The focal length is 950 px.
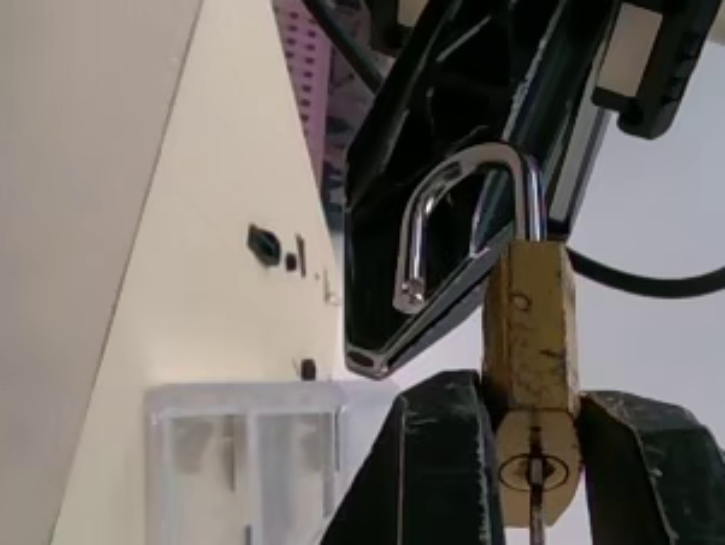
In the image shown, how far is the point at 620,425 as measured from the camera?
87 millimetres

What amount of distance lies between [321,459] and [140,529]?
83mm

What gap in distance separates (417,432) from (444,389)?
1.4cm

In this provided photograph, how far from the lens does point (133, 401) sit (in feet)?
1.336

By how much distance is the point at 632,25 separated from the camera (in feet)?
0.491

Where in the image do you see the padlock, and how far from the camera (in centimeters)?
(533, 367), 10.0 centimeters

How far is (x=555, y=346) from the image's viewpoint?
3.99 inches

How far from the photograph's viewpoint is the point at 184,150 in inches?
18.88

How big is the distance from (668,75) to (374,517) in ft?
0.352

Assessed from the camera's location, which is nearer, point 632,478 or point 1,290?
point 632,478

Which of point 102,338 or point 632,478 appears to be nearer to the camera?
point 632,478

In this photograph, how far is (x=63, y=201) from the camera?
1.141 feet

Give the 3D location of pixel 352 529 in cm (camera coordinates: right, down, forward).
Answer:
(-0.1, 2.0, 7.2)

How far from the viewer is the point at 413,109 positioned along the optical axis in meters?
0.130

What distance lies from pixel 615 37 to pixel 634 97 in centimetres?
1.1

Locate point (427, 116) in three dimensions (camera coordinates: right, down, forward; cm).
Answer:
(0.9, -2.1, 13.0)

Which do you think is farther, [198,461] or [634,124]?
[198,461]

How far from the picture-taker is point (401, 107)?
0.130 m
